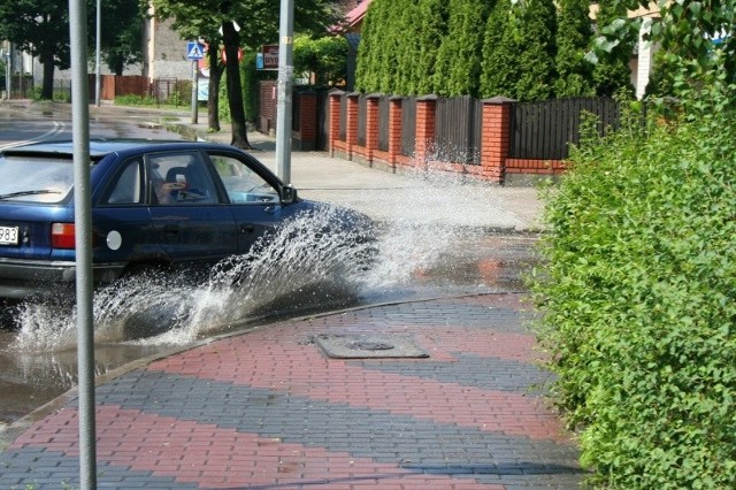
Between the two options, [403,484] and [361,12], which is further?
[361,12]

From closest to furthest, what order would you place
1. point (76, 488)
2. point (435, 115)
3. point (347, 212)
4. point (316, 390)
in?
point (76, 488)
point (316, 390)
point (347, 212)
point (435, 115)

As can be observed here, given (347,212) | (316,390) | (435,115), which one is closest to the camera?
(316,390)

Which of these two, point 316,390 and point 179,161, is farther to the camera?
point 179,161

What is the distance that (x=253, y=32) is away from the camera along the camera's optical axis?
3719 centimetres

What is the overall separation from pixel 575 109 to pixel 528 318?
13.8 metres

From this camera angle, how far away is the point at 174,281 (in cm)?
1075

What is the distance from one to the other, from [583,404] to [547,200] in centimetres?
141

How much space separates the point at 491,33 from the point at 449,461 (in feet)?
64.3

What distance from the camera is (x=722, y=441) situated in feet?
16.1

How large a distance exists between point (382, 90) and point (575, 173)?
24995mm

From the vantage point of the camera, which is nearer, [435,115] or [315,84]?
[435,115]

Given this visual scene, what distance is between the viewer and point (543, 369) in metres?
7.83

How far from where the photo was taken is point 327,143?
3750cm

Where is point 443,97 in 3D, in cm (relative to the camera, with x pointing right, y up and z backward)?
(157, 308, -2686)

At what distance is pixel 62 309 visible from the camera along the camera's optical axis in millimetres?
10164

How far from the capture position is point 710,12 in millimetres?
6402

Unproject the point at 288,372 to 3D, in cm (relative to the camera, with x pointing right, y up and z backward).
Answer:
(-53, -85, -860)

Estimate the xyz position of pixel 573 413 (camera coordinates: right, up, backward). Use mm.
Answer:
(1129, -927, -7094)

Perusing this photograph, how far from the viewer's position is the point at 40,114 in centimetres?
6375

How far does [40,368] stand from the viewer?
30.4 feet

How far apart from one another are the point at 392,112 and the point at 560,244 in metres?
21.9

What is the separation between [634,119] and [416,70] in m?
21.2
